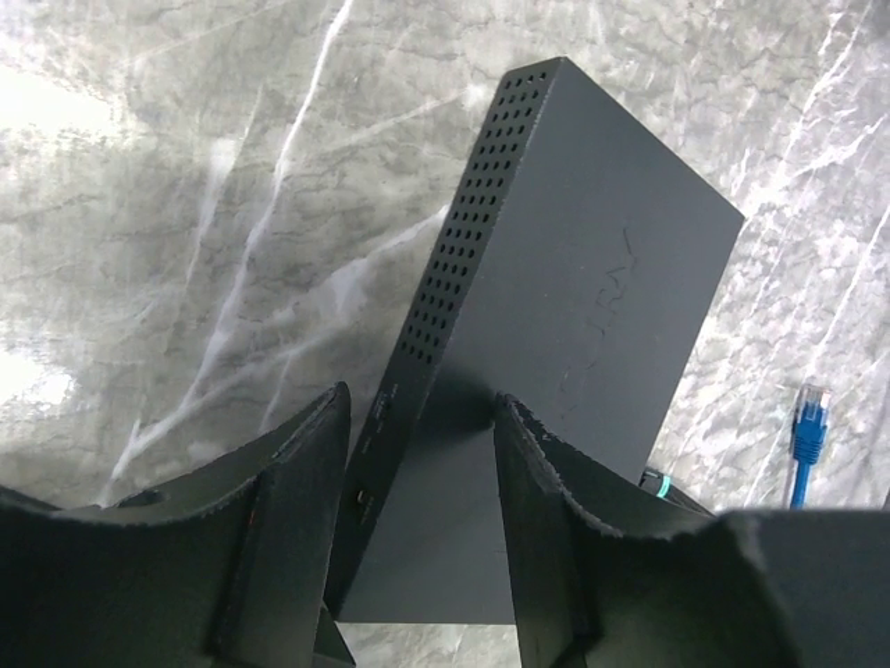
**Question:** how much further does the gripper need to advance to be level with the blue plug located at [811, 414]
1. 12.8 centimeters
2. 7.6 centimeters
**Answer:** 2

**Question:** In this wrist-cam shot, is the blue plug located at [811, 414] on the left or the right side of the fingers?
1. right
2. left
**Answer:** 1

